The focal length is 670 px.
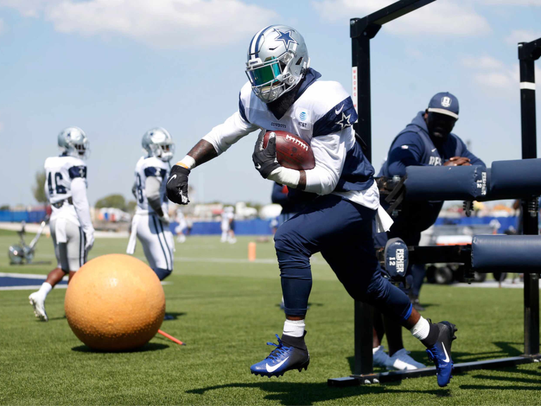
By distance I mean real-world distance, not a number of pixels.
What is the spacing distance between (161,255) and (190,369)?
3355 millimetres

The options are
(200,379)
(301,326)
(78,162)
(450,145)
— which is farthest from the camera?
(78,162)

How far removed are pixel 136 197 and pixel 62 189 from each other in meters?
0.94

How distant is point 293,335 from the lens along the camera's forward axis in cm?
377

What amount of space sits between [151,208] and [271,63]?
502 cm

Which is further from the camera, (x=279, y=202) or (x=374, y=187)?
(x=279, y=202)

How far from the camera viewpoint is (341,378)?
479 centimetres

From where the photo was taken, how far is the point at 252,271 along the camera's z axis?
1687 cm

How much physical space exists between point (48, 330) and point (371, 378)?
12.8ft

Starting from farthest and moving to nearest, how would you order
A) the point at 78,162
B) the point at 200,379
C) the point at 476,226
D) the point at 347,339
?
1. the point at 476,226
2. the point at 78,162
3. the point at 347,339
4. the point at 200,379

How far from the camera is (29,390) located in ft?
14.5

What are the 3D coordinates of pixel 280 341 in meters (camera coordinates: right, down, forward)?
(0.06, 0.78, 3.80)

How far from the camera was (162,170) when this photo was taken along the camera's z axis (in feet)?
27.4

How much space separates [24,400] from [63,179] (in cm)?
472

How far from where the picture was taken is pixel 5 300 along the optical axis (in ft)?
33.3

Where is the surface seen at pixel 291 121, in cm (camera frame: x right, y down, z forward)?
(13, -48, 396)

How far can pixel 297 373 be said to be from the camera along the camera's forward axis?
17.3 ft

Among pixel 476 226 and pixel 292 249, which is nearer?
pixel 292 249

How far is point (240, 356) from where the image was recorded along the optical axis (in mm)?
5794

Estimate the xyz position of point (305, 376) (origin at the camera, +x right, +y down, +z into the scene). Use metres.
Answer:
(0.27, 1.31, 5.09)

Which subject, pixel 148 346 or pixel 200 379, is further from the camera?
pixel 148 346

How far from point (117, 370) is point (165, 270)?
11.1 feet

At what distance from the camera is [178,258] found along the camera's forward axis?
74.0 ft
